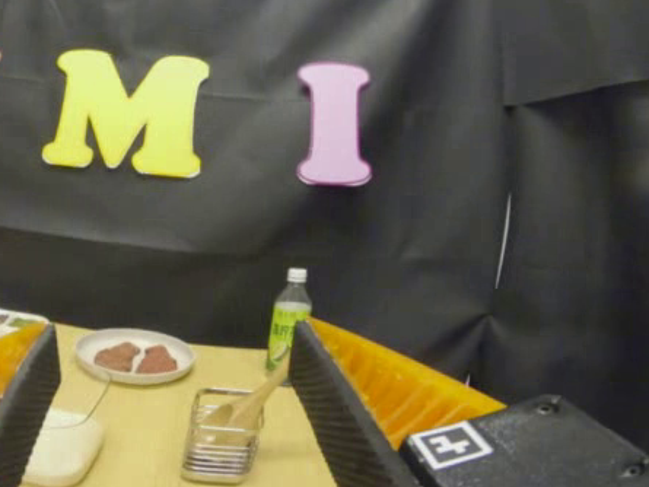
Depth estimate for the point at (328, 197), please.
The depth is 41in.
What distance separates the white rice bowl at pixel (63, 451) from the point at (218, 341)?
Approximately 25in.
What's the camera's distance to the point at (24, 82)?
Depth: 33in.
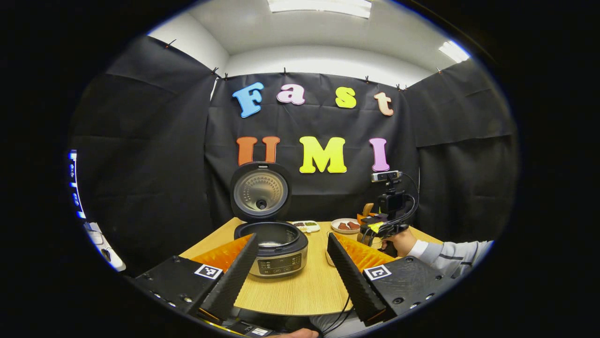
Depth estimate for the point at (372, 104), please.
The depth is 41in.
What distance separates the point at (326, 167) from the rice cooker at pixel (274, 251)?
Approximately 31in.
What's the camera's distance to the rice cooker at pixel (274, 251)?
Depth: 13in.
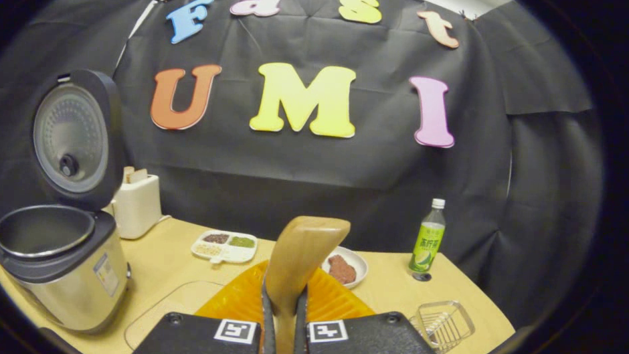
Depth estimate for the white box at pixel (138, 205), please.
The depth is 16in.
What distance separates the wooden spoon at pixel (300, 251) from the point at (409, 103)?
Approximately 31in.
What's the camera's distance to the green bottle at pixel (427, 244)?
Depth: 17in.
